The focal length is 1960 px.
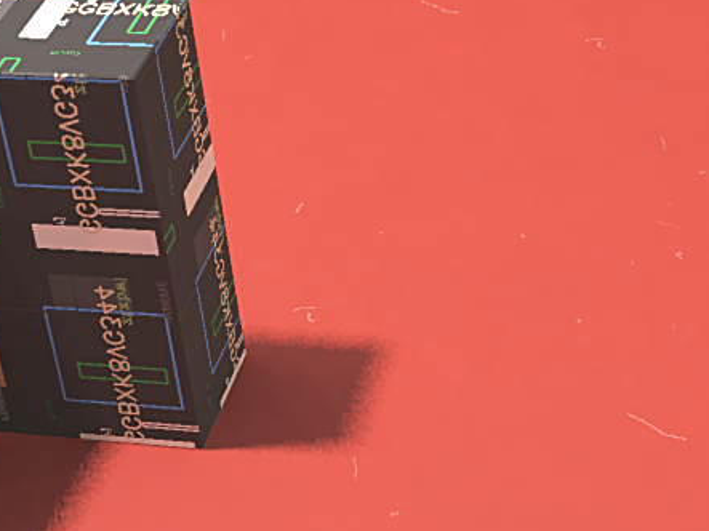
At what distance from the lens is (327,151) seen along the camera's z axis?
37.92 inches

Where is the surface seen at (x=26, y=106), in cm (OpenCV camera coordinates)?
(-11.8, -5.7, 70.6)

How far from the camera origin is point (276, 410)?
80.1cm

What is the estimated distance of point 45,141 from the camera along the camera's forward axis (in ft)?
2.34

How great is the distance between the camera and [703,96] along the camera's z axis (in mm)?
971

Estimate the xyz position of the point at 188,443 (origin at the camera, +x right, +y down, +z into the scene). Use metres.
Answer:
(-0.066, 0.071, 0.784)

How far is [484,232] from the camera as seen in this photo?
892mm

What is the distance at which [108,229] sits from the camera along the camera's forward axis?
730mm

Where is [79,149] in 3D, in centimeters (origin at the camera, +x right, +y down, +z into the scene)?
(-9.9, -4.2, 71.1)

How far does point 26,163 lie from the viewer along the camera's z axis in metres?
0.72

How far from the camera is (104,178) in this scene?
716 millimetres

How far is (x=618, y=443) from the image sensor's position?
0.76 m
